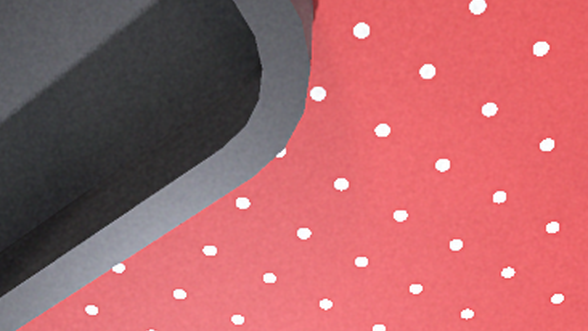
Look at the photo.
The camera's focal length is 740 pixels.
deeper object, the point at <293, 304> vs the point at <420, 74>: point at <293, 304>
deeper object, the point at <315, 209> vs the point at <262, 44>: point at <315, 209>
deeper object, the point at <7, 71> vs the point at <159, 251>: point at <159, 251>
distance camera to the point at <585, 201> (centimeters): 14.1
